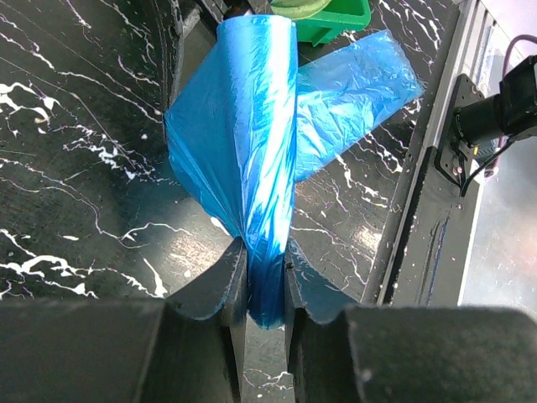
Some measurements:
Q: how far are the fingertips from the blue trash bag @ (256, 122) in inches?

2in

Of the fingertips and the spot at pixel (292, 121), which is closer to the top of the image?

the spot at pixel (292, 121)

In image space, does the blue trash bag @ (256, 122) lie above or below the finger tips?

above

